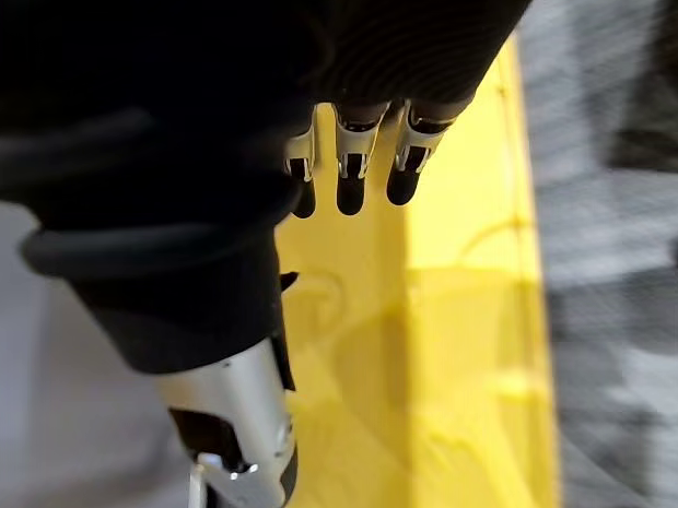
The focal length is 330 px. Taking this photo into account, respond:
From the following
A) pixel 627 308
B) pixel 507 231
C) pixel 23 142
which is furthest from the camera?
pixel 627 308

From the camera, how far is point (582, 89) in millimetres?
496

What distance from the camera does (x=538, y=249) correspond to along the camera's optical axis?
517 millimetres

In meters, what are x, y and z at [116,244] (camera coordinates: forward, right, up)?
(0.048, -0.032, 0.001)

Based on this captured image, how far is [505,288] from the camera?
359 mm

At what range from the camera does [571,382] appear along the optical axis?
0.47 metres

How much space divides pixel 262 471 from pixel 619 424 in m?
0.56

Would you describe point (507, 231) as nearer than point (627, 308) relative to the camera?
Yes

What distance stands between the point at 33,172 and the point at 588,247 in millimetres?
584

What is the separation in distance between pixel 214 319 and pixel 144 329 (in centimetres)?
1.2

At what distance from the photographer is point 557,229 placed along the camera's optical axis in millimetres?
500

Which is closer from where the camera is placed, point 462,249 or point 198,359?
point 198,359

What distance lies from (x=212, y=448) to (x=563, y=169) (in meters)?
0.58

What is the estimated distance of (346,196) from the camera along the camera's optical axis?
0.18 metres

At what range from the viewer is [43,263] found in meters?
0.05

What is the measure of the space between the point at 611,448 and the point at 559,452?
65 mm

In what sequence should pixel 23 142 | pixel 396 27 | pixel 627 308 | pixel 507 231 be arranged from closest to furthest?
pixel 23 142, pixel 396 27, pixel 507 231, pixel 627 308

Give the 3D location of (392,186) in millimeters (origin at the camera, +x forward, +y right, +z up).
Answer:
(171, 27, 35)

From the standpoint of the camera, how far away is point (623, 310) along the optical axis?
17.65 inches

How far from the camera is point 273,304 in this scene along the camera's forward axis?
0.07 metres

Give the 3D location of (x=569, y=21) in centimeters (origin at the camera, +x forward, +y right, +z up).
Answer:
(51.6, 34.9, 35.3)
